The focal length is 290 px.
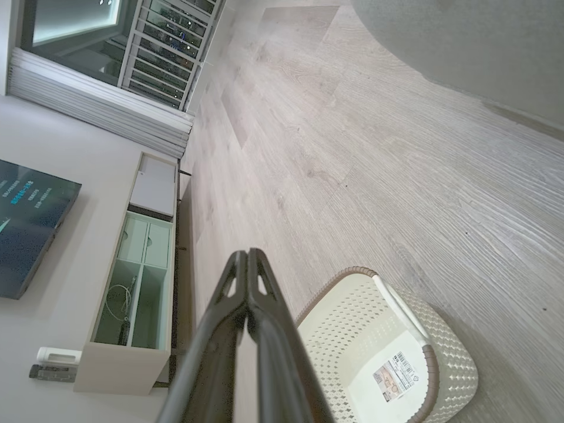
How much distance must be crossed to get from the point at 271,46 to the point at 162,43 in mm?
2572

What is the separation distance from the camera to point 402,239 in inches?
24.30

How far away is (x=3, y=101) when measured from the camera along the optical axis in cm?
276.7

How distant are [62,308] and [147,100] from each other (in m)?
2.877

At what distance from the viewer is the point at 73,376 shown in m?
1.198

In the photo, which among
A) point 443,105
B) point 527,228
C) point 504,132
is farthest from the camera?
point 443,105

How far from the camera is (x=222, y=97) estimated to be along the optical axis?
256.2 cm

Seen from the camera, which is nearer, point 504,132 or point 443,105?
point 504,132

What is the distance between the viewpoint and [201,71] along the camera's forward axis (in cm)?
359.3

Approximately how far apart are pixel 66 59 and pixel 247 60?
2.946 m

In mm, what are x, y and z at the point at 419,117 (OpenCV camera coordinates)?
(293, -203, 667)

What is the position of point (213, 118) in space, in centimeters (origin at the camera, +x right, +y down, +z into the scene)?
(-62.9, -85.7, 263.7)

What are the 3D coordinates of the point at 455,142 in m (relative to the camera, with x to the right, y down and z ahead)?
(0.318, -0.128, 0.580)

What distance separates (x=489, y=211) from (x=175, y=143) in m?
3.718

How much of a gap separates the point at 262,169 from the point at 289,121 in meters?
0.243

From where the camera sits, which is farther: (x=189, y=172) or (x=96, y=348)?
(x=189, y=172)

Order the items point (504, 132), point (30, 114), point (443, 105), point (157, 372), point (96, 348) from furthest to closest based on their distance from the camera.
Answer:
point (30, 114)
point (157, 372)
point (96, 348)
point (443, 105)
point (504, 132)

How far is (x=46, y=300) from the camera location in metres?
1.396

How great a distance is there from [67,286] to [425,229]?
180.1 centimetres

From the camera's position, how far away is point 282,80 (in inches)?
56.41

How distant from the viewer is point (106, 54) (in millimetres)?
3513

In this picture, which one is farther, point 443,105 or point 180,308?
point 180,308

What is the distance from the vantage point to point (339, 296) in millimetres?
537
